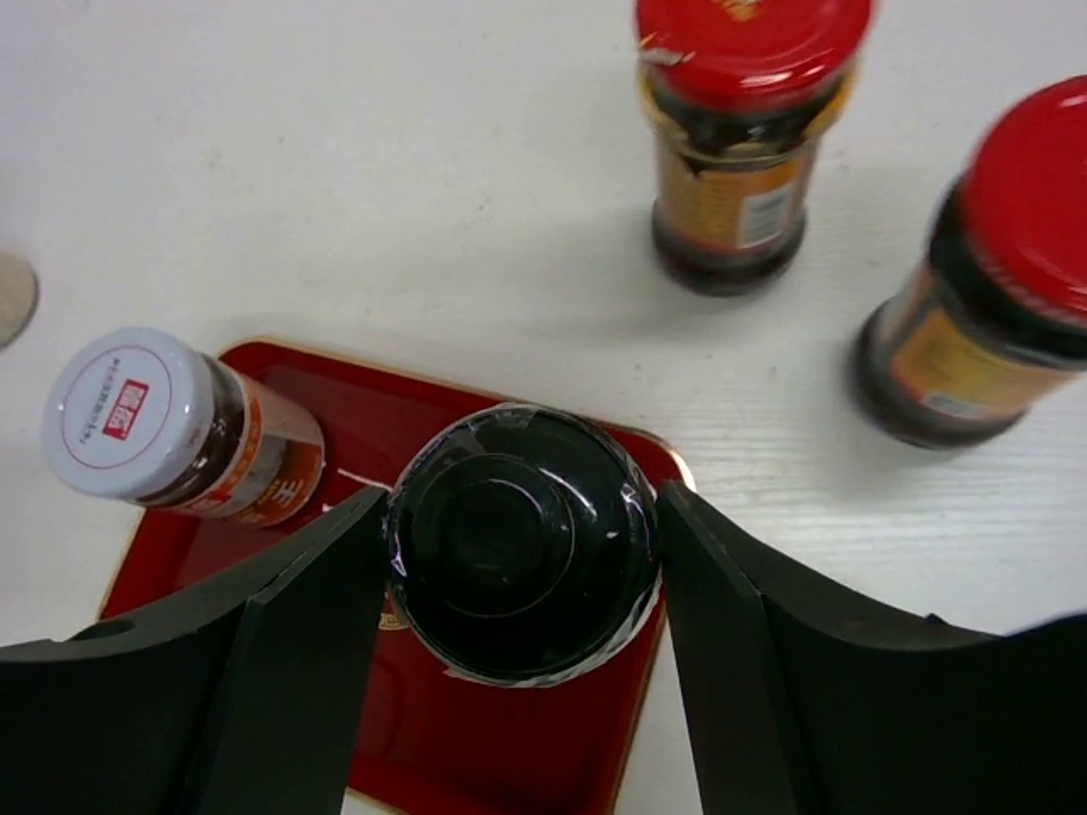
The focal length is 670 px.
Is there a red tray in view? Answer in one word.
Yes
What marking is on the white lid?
It has a thin red circle around a small red rectangle with white characters, plus some small dark writing.
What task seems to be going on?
A gripper seems to be picking up or placing a round, dark, shiny container over a red tray.
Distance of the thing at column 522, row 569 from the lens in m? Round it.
It's roughly 0.12 m from the lens.
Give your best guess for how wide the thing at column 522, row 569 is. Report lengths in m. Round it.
Maybe 0.05 m.
